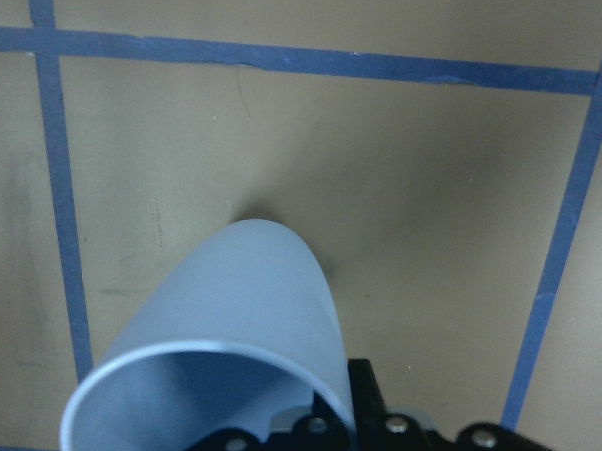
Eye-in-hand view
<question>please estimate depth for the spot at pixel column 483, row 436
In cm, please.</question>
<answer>10.4</answer>
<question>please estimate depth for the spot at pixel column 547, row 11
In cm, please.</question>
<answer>17.7</answer>
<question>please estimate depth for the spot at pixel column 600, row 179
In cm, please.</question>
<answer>20.1</answer>
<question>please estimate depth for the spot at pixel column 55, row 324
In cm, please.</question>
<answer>24.4</answer>
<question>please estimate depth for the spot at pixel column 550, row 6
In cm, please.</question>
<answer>17.6</answer>
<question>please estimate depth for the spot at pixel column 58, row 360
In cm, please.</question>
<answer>25.3</answer>
